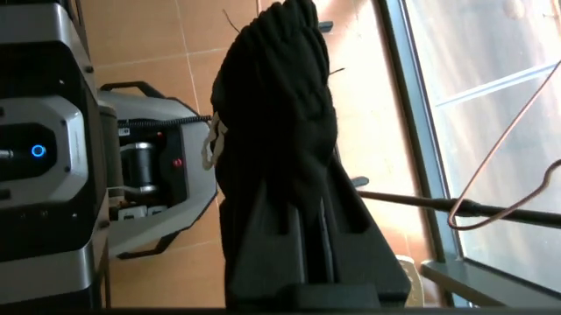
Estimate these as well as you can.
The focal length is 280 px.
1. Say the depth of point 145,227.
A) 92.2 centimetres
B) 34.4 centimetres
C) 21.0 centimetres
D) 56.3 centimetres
A
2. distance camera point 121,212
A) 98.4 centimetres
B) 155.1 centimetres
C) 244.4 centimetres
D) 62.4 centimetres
A
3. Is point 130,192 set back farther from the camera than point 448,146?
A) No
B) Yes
A
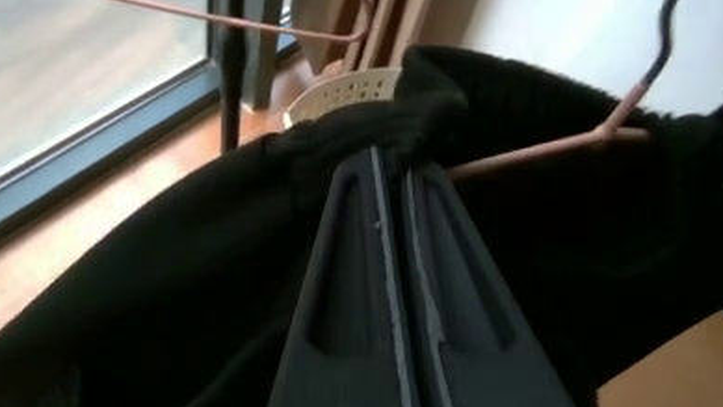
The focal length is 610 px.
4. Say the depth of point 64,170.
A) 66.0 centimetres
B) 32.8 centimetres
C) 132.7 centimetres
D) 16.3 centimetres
C
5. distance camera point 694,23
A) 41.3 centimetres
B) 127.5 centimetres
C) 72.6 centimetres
B
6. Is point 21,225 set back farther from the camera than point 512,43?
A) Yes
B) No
B
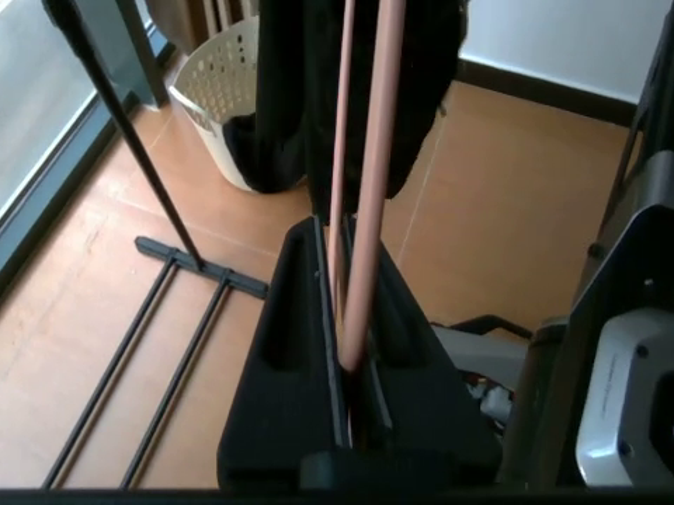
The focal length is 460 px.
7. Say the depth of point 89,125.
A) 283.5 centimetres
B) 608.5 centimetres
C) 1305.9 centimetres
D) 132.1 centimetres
D
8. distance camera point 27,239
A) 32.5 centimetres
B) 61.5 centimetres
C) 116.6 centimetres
C
